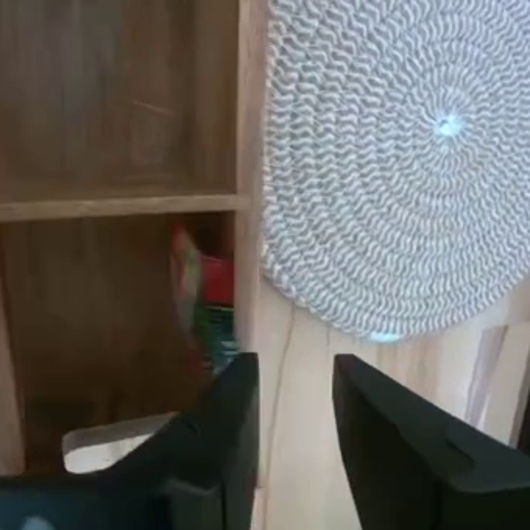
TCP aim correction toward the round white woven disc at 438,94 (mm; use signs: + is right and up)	(68, 56)
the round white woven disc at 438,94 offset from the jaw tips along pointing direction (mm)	127
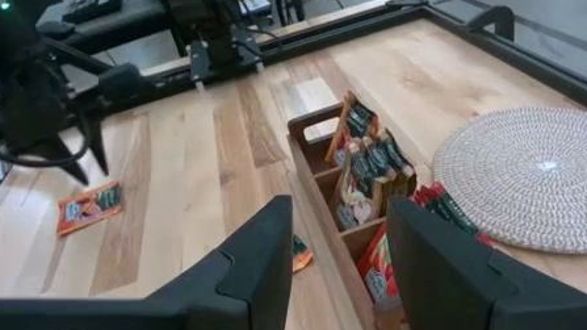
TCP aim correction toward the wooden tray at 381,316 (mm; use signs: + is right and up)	(38, -130)
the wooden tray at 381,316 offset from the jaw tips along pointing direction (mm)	100
